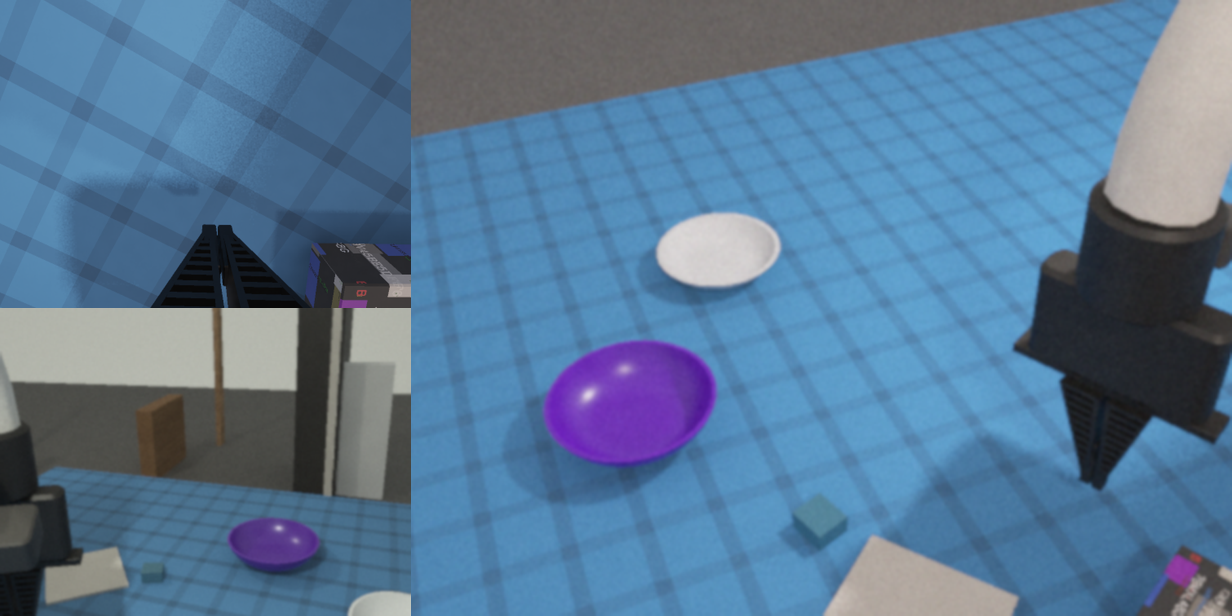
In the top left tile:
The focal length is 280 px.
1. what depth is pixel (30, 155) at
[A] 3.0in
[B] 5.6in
[B] 5.6in
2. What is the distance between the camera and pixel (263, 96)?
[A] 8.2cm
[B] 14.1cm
[B] 14.1cm
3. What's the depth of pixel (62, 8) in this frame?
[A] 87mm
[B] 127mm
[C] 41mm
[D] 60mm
[B] 127mm
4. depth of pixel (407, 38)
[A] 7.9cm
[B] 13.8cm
[B] 13.8cm
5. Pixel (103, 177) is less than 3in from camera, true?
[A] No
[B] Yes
[A] No
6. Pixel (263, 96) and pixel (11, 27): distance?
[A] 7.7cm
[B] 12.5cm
[B] 12.5cm
